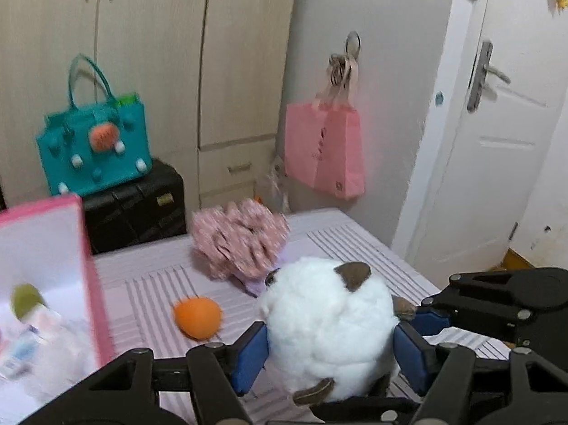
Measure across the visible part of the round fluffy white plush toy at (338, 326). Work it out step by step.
Real span ≈ 6.9 cm
Edge pixels: (326, 258), (352, 396)
Span in pixels = √((352 − 326)² + (396 − 258)²) = 140 px
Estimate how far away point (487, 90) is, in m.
0.860
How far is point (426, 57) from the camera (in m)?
0.731
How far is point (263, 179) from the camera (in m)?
1.299
